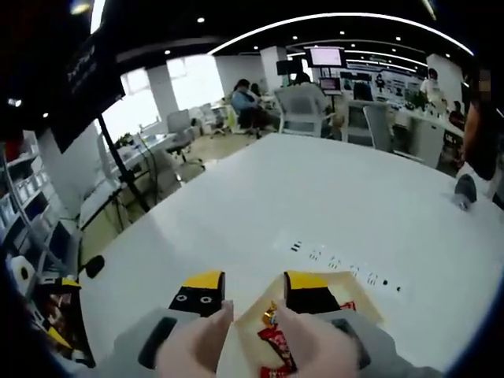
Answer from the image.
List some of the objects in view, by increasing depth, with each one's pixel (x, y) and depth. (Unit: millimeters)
1. gold wrapped candy: [268, 318]; 202 mm
2. gray office chair: [376, 116]; 668 mm
3. gray office chair: [301, 113]; 1470 mm
4. computer monitor: [325, 83]; 1907 mm
5. gray office chair: [179, 122]; 2409 mm
6. computer monitor: [284, 68]; 2739 mm
7. computer monitor: [361, 76]; 3792 mm
8. computer monitor: [343, 75]; 4233 mm

